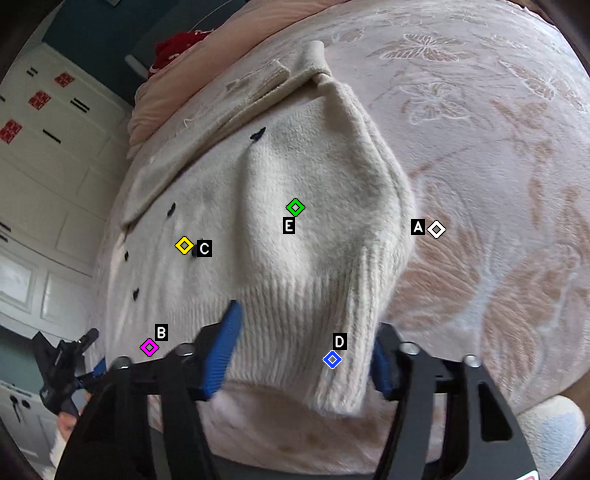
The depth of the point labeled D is eight centimetres.
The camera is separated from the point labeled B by twenty centimetres.
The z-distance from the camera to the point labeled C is twenty-two centimetres.
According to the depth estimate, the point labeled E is fifteen centimetres from the camera.
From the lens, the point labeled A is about ten centimetres away.
